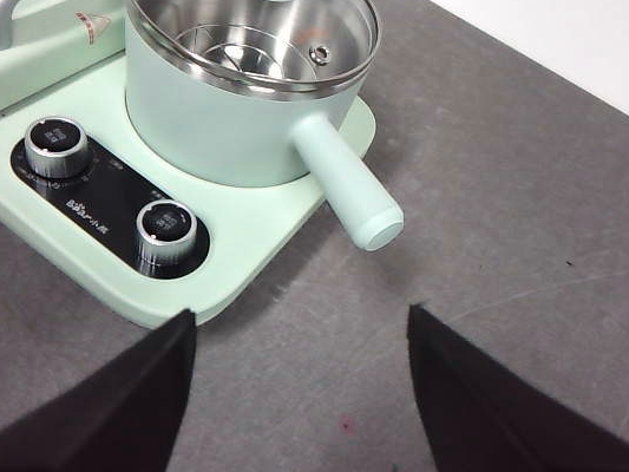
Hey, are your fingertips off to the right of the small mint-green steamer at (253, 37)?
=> yep
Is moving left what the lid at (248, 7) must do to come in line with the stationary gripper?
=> nope
